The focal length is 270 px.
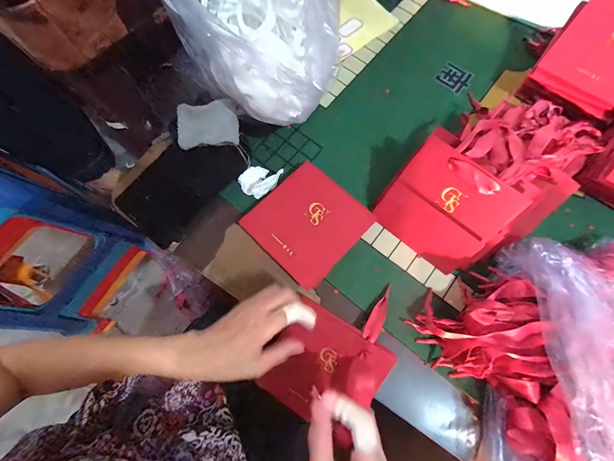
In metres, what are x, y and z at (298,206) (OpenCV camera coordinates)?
(-0.013, -0.035, 0.397)

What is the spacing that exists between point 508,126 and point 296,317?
383mm

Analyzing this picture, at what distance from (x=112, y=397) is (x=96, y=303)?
1.333 ft

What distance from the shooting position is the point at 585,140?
39.1 centimetres

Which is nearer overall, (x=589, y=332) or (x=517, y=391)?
(x=589, y=332)

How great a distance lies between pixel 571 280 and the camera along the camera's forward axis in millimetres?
297

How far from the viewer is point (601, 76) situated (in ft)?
1.34

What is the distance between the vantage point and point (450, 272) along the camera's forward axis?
1.273ft

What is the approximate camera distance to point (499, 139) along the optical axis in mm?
366

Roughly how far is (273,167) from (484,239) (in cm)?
31.8

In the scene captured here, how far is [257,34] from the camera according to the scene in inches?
12.11

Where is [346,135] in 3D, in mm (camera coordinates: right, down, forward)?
(67, -162, 462)

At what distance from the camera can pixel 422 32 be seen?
513mm

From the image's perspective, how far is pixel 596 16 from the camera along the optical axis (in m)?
0.41

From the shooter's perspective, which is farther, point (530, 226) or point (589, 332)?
point (530, 226)

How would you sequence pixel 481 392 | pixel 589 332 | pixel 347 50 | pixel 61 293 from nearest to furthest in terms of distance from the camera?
pixel 589 332 < pixel 481 392 < pixel 347 50 < pixel 61 293

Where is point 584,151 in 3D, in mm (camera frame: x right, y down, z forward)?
(384, -109, 377)

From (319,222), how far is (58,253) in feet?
3.16

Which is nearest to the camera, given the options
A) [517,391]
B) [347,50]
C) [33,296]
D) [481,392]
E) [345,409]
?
[345,409]

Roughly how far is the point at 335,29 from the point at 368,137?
0.16m

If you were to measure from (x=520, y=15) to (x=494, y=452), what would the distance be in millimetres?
722

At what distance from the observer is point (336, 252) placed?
0.39 m

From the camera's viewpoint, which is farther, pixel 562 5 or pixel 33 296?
pixel 33 296
